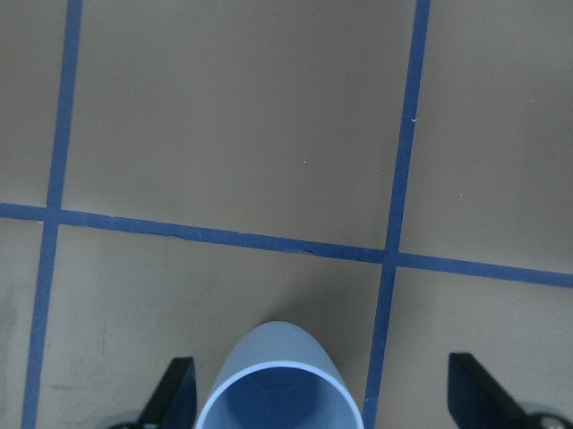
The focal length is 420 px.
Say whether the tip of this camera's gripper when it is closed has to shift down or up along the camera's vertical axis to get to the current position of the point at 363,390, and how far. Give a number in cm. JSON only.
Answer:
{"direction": "down", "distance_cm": 6.8}

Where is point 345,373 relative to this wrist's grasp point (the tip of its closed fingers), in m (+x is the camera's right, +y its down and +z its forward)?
(0.029, 0.055, 0.136)

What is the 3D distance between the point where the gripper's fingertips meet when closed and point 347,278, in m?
0.137

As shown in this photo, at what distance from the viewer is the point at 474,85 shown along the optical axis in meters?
0.290

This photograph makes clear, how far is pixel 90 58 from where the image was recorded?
27.9 centimetres

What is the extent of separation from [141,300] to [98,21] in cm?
19.2

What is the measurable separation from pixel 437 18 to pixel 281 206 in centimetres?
16.9

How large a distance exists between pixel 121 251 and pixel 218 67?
142 mm

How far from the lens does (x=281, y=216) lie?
289 mm

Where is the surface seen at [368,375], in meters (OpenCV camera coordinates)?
(0.057, 0.115, 0.297)

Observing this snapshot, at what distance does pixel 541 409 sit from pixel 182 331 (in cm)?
26.6

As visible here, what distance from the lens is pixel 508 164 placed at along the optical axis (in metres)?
0.293

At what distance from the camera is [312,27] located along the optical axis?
0.284 metres

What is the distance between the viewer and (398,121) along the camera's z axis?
11.39 inches

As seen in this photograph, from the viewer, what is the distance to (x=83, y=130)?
11.07 inches

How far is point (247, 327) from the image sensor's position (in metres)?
0.292

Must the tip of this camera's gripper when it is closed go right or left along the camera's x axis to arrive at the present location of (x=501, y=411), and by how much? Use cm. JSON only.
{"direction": "right", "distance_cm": 4.5}

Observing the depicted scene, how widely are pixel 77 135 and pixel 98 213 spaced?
0.054 m

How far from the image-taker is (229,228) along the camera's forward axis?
288 millimetres

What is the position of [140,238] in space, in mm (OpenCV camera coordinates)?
(-102, 16, 286)

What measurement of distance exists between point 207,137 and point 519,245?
23.3 centimetres

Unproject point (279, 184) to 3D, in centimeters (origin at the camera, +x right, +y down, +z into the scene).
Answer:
(-0.6, -2.1, 28.8)
